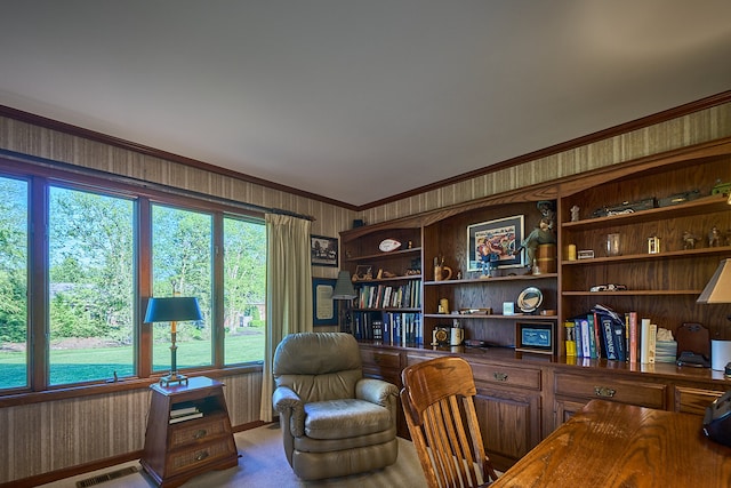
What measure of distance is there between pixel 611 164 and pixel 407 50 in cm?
186

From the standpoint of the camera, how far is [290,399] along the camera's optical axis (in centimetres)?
264

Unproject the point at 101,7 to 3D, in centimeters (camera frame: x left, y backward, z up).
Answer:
(112, -164, 100)

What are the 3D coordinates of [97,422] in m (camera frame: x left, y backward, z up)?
(1.95, -2.81, -1.30)

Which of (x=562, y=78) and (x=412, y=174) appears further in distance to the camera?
(x=412, y=174)

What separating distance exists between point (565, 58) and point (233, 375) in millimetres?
3534

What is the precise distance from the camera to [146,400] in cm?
304

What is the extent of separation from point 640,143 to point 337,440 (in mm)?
2928

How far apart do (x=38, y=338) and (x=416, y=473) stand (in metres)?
2.77

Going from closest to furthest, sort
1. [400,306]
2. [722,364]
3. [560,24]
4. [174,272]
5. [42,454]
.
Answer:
[560,24]
[722,364]
[42,454]
[174,272]
[400,306]

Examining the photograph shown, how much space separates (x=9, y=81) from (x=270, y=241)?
86.2 inches

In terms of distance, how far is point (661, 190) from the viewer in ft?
8.61

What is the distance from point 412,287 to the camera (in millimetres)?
3971

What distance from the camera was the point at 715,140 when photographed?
2.26 meters

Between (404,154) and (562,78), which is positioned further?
(404,154)

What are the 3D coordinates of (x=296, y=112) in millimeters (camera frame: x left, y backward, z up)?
(459, -2566, 872)

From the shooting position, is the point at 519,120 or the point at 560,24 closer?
the point at 560,24

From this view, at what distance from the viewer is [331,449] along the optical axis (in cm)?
259

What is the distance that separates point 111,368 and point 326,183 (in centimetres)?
246

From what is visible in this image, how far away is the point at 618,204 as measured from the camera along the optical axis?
9.18ft

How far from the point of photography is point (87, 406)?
2777 millimetres

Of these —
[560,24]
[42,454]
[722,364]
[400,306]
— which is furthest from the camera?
[400,306]

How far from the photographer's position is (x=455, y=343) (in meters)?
3.54
